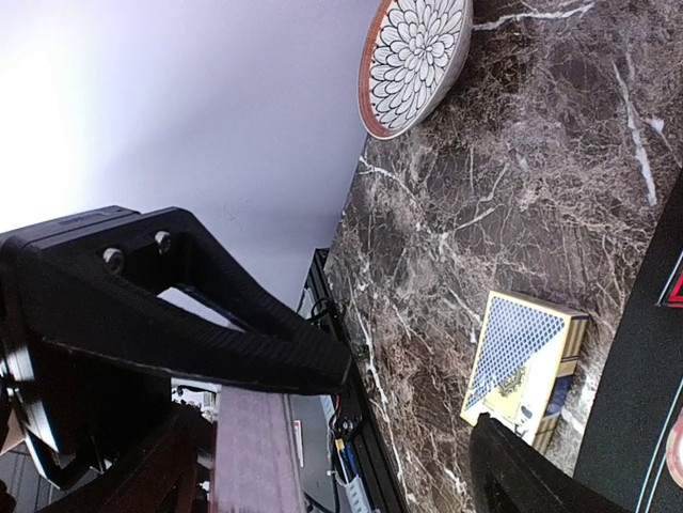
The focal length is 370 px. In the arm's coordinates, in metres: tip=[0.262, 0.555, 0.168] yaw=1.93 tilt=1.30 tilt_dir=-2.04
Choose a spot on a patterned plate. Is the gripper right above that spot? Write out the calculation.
Patterned plate: at (418, 37)
Where the gripper would land: (600, 391)
Gap right in the image ≈ -0.085 m
Gap up in the image ≈ 0.346 m
Image right, in the arm's axes = (cos(yaw), sin(yaw)) = (cos(1.93), sin(1.93)) = (-0.352, 0.936)
Image up, in the arm's axes = (-sin(yaw), cos(yaw)) = (-0.936, -0.352)
Move = gap right * image right + gap up * image up = -0.085 * (-0.352, 0.936) + 0.346 * (-0.936, -0.352) = (-0.294, -0.201) m
Goal = tip + move = (0.262, 0.555) + (-0.294, -0.201) = (-0.032, 0.354) m
Length of the move = sqrt((-0.294)^2 + (-0.201)^2) = 0.356 m
Lined up (within 0.02 m)? 0.356 >= 0.02, so no
